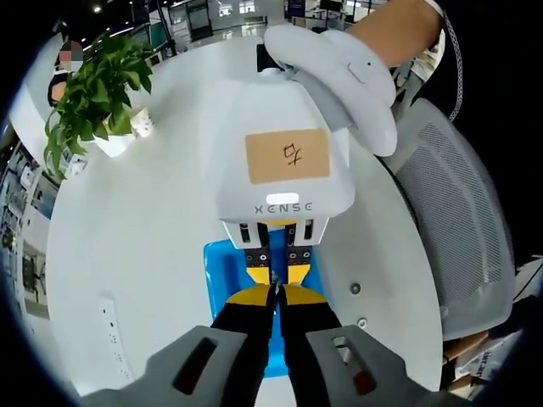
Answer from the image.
the tan label located at column 293, row 154 z-depth: 5.1 cm
the blue container located at column 226, row 277 z-depth: 21.8 cm
the tan label located at column 293, row 154 breadth: 1.4 cm
the tan label located at column 293, row 154 longest visible dimension: 2.5 cm
